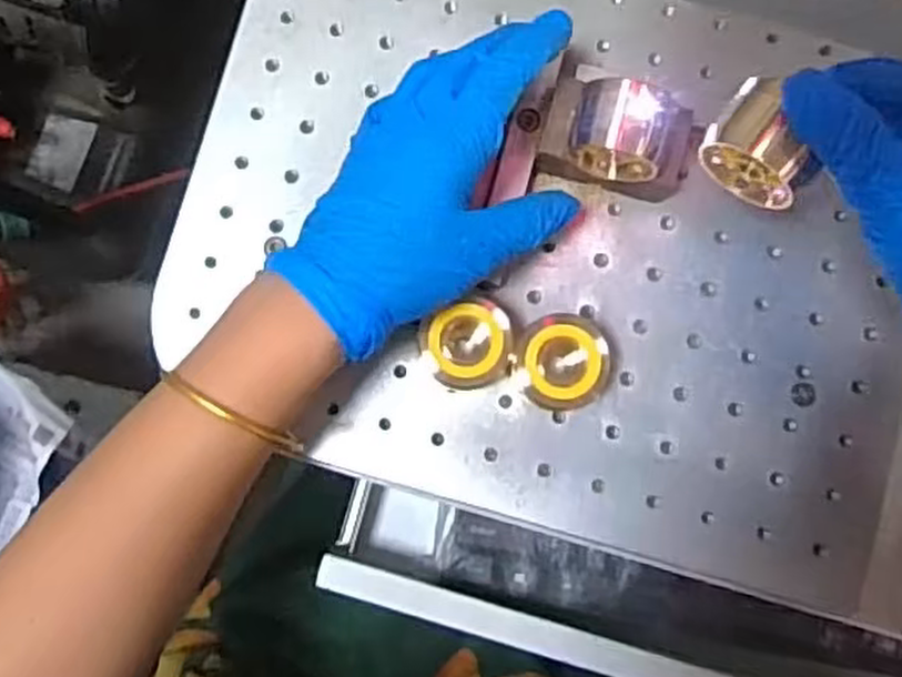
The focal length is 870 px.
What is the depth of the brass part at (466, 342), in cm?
38.1
